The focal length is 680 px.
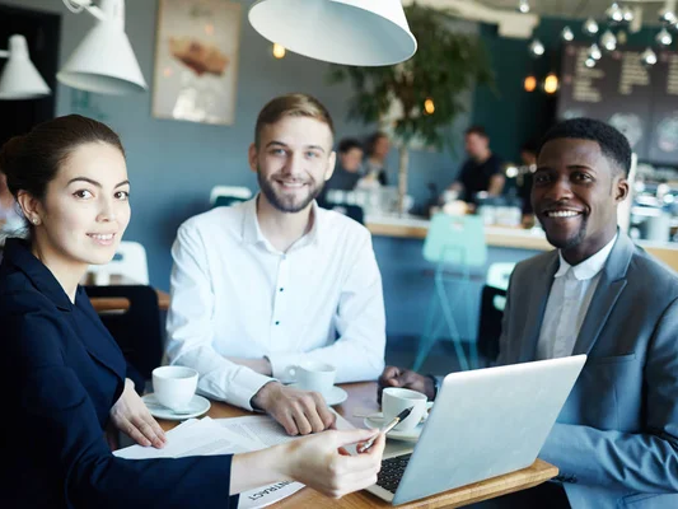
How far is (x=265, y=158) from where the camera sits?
2.10 metres

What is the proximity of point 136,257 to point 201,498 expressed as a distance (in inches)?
102

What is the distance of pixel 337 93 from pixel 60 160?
5.79m

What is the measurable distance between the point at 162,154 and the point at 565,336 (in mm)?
4819

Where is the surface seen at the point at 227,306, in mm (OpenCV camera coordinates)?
(-337, 155, 2027)

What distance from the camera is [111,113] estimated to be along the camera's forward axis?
5.68m

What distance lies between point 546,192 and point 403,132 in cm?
398

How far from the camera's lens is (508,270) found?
3371 millimetres

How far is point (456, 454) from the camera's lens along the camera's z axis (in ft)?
3.53

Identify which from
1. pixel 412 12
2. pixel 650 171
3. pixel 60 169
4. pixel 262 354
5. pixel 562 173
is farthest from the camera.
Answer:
pixel 650 171

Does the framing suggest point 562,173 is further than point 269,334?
No

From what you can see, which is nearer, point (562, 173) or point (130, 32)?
point (562, 173)

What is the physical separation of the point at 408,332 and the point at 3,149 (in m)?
4.42

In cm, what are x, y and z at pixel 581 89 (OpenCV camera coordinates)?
(265, -180, 743)

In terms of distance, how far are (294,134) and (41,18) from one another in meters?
4.63

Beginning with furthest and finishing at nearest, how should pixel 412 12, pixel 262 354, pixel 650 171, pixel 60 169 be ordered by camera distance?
pixel 650 171 > pixel 412 12 > pixel 262 354 > pixel 60 169

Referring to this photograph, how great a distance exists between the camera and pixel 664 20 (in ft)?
14.6

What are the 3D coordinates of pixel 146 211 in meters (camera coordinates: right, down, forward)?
(-1.68, -0.37, 5.90)

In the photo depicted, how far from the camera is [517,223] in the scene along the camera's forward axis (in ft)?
17.3

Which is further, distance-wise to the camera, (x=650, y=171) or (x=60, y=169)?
(x=650, y=171)

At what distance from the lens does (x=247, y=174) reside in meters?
6.34

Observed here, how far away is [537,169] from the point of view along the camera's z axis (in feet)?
6.00

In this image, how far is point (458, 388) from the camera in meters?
0.98
